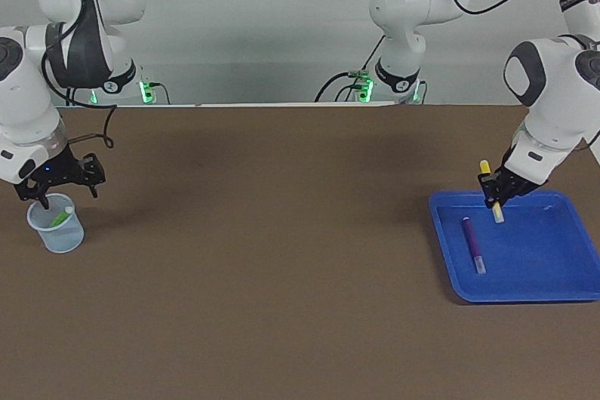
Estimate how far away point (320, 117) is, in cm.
122.8
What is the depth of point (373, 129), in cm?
120.7
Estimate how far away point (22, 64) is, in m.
0.612
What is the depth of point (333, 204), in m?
1.068
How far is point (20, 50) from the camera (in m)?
0.615
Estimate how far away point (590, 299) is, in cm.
92.9
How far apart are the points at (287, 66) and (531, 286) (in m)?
1.296
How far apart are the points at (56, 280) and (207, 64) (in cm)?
121.1
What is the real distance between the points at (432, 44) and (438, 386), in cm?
144.6
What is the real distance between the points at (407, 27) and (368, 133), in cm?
27.6
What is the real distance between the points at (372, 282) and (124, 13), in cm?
84.3
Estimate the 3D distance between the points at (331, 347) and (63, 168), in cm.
58.0
